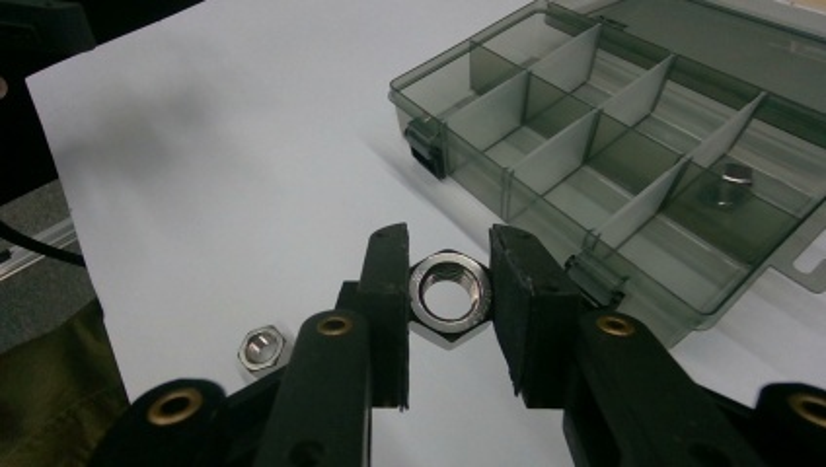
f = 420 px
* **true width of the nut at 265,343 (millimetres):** 18
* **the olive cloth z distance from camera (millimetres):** 230
